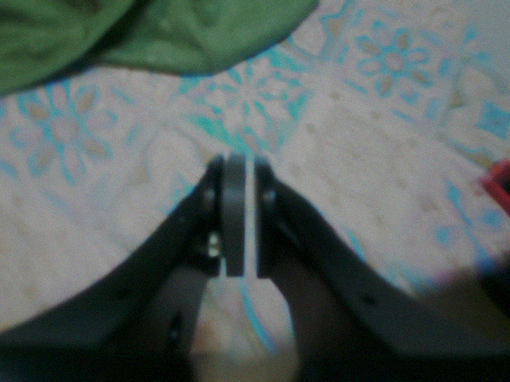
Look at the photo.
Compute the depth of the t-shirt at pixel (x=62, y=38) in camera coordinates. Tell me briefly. About 0.194 metres.
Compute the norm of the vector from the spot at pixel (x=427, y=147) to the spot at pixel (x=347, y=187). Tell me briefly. I get 0.071 metres.
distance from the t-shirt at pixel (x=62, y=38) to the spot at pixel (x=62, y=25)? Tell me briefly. Around 0.009 metres.
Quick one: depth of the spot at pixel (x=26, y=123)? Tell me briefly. Maybe 0.179 metres.
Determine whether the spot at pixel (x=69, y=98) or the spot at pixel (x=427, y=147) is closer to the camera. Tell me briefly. I'd say the spot at pixel (x=69, y=98).
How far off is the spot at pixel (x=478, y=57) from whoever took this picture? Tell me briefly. The depth is 0.246 metres.
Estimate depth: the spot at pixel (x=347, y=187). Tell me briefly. 0.207 metres, roughly.
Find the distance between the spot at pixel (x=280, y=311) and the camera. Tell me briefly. Depth: 0.180 metres.
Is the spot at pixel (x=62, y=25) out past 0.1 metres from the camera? Yep.
